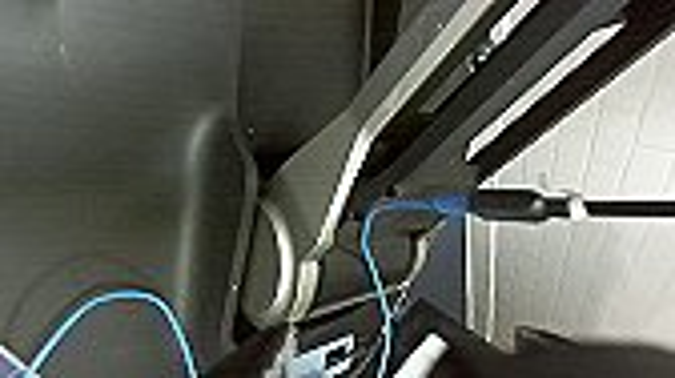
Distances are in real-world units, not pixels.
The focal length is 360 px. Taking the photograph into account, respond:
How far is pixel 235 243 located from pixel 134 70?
14.2cm

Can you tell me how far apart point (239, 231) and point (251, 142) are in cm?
10.0

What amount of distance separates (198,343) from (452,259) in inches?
53.46

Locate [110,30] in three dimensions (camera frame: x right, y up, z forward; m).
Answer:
(-0.145, 0.110, 0.234)

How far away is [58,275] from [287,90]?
24.8 cm

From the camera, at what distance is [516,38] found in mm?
184

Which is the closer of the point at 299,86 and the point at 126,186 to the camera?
the point at 126,186

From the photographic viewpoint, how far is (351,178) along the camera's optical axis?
24.7 centimetres

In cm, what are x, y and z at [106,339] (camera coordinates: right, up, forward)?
(-17.4, -10.8, 27.5)

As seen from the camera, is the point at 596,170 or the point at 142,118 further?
the point at 596,170

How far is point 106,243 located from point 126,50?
0.14 metres

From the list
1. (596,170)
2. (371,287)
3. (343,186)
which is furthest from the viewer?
(596,170)

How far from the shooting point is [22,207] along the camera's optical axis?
0.22 metres

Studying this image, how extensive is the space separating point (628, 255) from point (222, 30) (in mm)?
1184

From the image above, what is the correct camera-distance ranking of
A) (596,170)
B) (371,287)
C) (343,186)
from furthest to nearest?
(596,170), (371,287), (343,186)

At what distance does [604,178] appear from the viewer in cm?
85.4

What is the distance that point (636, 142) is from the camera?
0.76 metres

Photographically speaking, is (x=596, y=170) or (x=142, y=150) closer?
(x=142, y=150)

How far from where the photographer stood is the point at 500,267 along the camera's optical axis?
141.7 centimetres

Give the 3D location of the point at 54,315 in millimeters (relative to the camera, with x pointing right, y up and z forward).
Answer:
(-192, -81, 247)

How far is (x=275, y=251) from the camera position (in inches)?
10.76

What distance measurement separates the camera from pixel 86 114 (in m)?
0.23

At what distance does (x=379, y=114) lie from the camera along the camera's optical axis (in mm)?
233
